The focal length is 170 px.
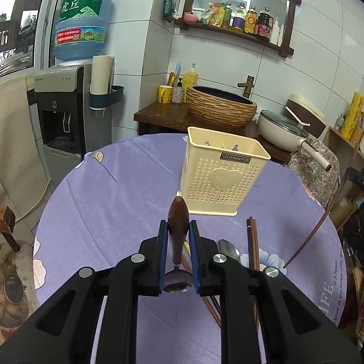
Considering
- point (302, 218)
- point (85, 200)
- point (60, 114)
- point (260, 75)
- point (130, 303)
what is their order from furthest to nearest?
point (260, 75)
point (60, 114)
point (302, 218)
point (85, 200)
point (130, 303)

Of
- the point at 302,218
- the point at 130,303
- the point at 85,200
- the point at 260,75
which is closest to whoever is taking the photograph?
the point at 130,303

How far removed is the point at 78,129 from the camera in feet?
2.042

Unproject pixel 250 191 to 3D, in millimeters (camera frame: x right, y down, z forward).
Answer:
(185, 25, 437)

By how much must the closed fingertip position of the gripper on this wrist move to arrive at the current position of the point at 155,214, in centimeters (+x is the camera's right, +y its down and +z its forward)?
(-4.9, 2.8, 19.7)

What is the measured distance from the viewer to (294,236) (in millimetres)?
327

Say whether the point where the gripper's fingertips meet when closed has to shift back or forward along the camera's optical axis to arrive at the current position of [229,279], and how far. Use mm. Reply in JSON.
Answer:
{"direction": "back", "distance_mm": 69}

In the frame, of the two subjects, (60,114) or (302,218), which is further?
(60,114)

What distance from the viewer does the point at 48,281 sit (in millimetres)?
173

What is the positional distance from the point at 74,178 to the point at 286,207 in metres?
0.540

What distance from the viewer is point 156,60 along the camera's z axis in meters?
0.772

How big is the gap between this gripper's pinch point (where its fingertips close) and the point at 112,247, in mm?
182

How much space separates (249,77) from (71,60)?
0.964 meters

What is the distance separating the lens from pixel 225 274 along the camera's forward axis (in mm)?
66

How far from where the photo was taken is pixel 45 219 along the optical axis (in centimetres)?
25.3

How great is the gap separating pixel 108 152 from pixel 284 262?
1.672 ft

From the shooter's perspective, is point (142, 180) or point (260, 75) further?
point (260, 75)

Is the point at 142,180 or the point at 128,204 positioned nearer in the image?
the point at 128,204

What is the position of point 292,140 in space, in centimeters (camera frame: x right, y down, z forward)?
(50.3, -18.9, 65.1)

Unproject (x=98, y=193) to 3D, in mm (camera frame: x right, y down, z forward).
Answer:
(-177, 24, 337)

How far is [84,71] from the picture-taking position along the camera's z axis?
495 mm

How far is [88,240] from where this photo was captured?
251 mm

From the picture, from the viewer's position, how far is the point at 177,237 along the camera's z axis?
0.120 m

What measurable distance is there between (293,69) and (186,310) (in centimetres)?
132.9

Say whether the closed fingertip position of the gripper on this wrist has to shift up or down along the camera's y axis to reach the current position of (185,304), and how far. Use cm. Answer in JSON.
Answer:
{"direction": "down", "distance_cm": 14.4}

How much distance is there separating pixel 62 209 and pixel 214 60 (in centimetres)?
113.6

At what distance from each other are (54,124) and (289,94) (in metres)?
1.426
